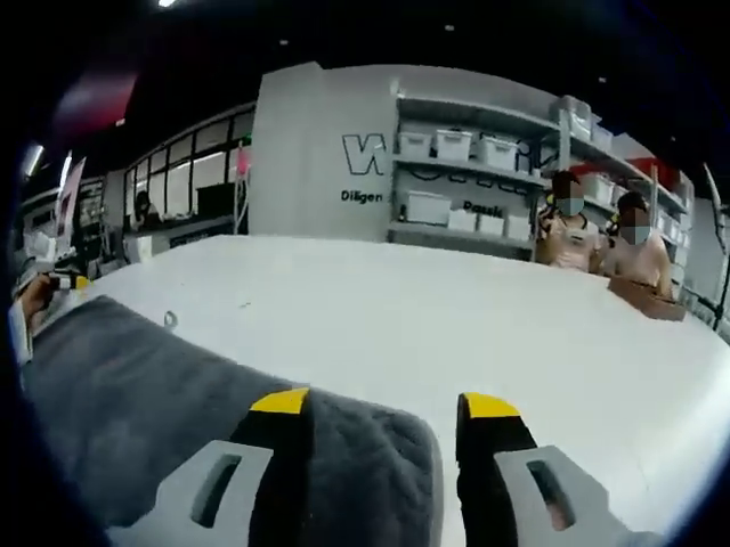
**Question:** how far away is the surface at (370, 207) from the camera in this shot
(in feet) Leave out the unit.
**Answer:** 8.1

**Question:** Depth of the surface at (517, 156) from the viewer (feet)? Leave out the unit.
**Answer:** 6.6

**Question:** Between the surface at (282, 164) and the surface at (383, 107), how far is it (feet)? Leave out the unit.
**Answer:** 4.2

**Question:** Depth ordering question: the surface at (237, 302) in front of the surface at (477, 228) relative to the camera?
**Answer:** Yes

**Question:** What's the straight distance from the surface at (517, 156) over to the surface at (370, 207) (feet)? Leave out the unit.
**Answer:** 5.7

**Question:** What's the distance to the surface at (383, 107) from the camera position (feet)? Leave out the unit.
**Answer:** 6.8

